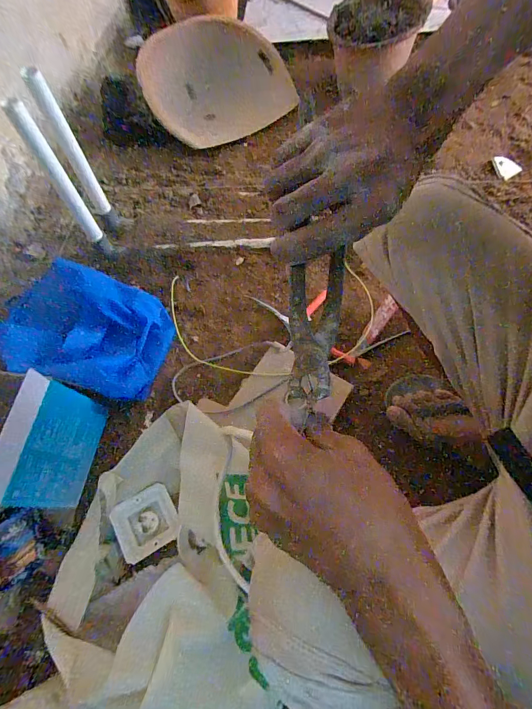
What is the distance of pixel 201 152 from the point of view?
100.7cm

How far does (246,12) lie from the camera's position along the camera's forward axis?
1323 mm

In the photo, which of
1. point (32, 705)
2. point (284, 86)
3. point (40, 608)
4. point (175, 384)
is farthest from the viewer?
point (284, 86)

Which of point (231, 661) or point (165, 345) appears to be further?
point (165, 345)

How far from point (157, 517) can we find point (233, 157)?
93.6cm

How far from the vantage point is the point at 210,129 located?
1.31 m

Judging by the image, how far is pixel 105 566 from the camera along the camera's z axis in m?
0.49

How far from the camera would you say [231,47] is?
104.7cm

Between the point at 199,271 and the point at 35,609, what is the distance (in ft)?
2.09

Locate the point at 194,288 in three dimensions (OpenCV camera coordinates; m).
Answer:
(-0.162, -0.150, 0.788)

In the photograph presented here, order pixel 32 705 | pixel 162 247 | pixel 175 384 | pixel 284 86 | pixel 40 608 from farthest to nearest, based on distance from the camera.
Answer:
1. pixel 284 86
2. pixel 162 247
3. pixel 175 384
4. pixel 40 608
5. pixel 32 705

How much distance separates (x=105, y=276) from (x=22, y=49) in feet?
2.21

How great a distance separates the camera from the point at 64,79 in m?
0.97

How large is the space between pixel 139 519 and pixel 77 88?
1.17 m

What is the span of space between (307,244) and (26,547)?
0.73 m

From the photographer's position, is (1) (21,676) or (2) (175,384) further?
(2) (175,384)

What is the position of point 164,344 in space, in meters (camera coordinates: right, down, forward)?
(-0.209, -0.020, 0.716)

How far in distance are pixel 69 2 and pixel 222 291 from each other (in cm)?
110.3

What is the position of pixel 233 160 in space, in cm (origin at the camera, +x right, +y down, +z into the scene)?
(-9.2, -55.3, 99.1)

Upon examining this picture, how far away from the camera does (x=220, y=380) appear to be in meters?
0.66

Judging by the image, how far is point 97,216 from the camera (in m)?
0.78

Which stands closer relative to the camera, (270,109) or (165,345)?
(165,345)

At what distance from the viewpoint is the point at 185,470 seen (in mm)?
523
